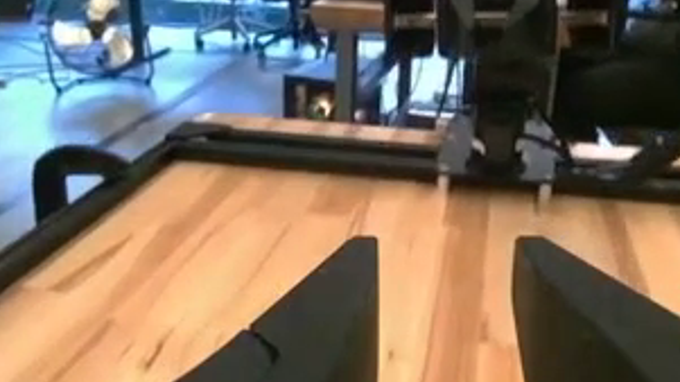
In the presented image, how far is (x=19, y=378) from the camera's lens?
0.467m

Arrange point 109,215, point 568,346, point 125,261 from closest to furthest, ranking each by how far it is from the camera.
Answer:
point 568,346 < point 125,261 < point 109,215

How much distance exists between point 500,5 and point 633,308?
0.533 meters

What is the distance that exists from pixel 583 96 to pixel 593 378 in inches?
89.19

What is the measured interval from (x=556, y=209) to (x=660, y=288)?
6.27 inches

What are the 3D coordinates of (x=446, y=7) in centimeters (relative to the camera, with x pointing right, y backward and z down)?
(8.7, -58.5, -14.9)

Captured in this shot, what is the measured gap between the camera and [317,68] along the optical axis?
8.982 ft

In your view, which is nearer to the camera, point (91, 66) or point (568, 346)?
point (568, 346)

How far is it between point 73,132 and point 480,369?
10.614 feet

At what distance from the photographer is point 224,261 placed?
61.0 cm

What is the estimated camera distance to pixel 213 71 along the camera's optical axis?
4.393 meters

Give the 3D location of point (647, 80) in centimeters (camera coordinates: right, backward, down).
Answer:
(90.7, -208.9, -32.7)

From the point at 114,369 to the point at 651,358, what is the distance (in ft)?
1.488

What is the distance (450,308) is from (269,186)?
0.283 meters

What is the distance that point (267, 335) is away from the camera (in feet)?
0.247

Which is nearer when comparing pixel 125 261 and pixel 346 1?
pixel 125 261

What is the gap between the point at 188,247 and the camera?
0.630 m

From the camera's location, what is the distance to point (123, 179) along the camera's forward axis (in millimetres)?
731

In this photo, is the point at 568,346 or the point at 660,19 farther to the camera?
the point at 660,19

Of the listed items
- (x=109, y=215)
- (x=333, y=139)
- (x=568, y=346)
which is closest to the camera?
(x=568, y=346)

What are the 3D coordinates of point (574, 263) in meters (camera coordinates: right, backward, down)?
(0.031, -0.095, 0.009)

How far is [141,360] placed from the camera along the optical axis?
1.590 ft

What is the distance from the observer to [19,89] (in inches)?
160.39
